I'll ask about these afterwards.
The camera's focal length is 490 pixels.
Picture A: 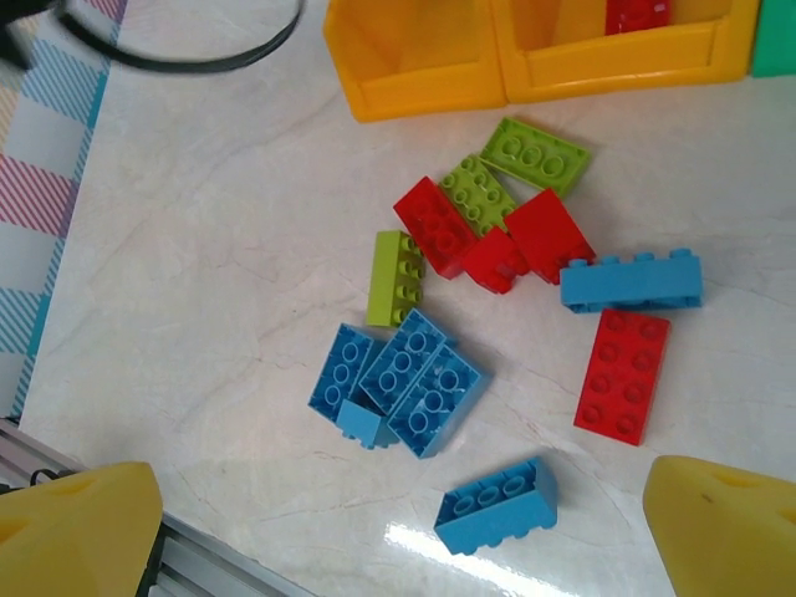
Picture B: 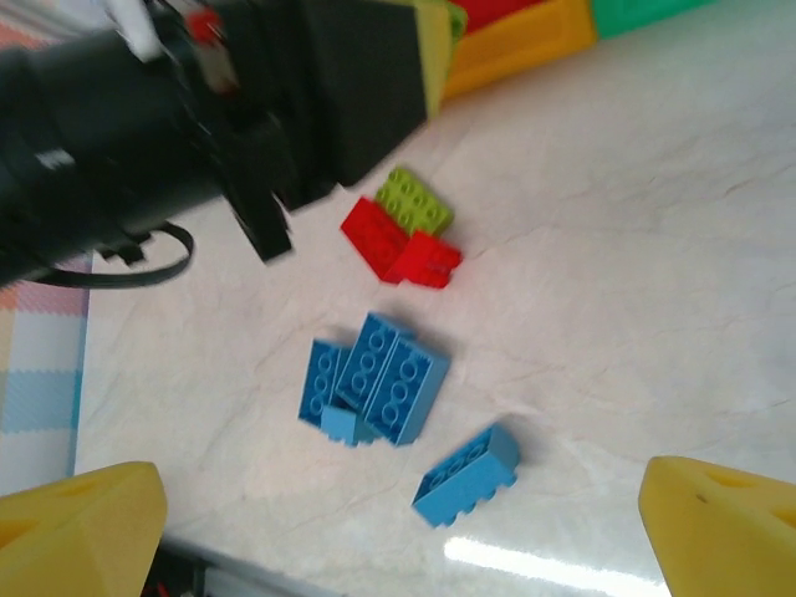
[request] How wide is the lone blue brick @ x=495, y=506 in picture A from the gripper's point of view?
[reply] That'd be about 0.036 metres.
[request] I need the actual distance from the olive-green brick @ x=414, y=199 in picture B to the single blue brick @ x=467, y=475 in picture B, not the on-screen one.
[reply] roughly 0.183 metres
